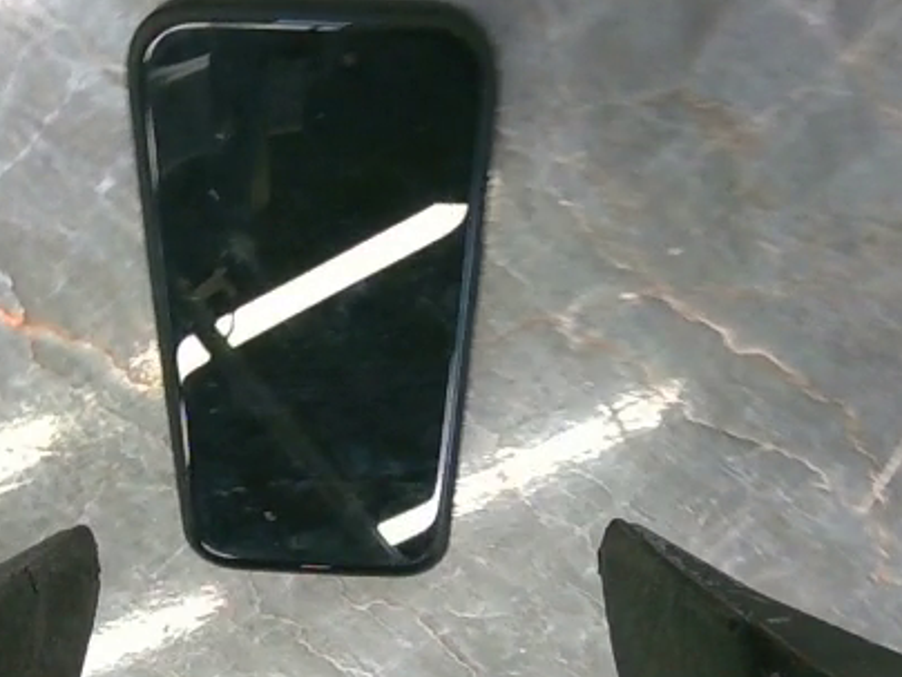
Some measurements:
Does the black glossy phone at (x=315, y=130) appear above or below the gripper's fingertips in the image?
above

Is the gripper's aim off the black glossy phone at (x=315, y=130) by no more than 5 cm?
yep

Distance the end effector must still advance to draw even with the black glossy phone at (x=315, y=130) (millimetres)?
89

